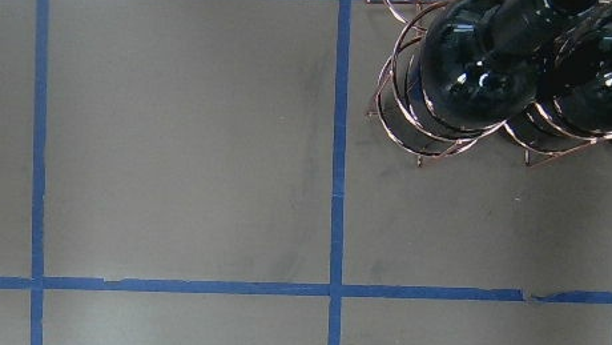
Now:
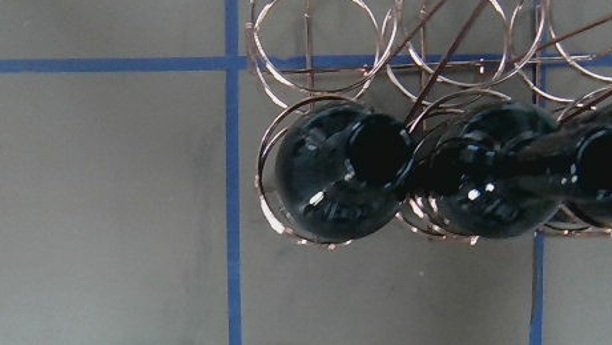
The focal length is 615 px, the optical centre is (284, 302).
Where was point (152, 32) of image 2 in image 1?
out of view
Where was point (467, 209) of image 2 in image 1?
[602, 97]
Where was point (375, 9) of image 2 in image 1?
out of view
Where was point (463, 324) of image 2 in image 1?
[557, 250]
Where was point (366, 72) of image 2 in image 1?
hidden
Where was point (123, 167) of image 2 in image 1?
[238, 85]
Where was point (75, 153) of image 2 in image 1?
[194, 71]
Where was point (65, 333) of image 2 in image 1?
[175, 242]
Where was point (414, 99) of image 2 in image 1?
hidden
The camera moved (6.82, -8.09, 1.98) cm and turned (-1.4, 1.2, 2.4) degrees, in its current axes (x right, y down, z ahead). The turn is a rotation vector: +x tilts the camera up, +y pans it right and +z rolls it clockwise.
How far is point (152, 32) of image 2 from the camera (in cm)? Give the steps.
Match in image 1: out of view, so can't triangulate
Depth by eye ~ 46.0 cm
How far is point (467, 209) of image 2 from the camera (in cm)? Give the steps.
Match in image 1: (602, 97)
Lens distortion: small
Without the rotation = (602, 97) rotated by (1.4, -1.2, -2.4) degrees = (579, 70)
Disparity in y = 70 - 209 = -139 px
Pixels from centre = 70 - 302 = -232 px
Depth = (focal length * move down - pixels from centre * move ahead) / disparity = (615 * (-8.09) - (-232) * 1.98) / (-139) = (-4975.35 - (-459.36)) / (-139) = -4515.99 / (-139) = 32.5 cm
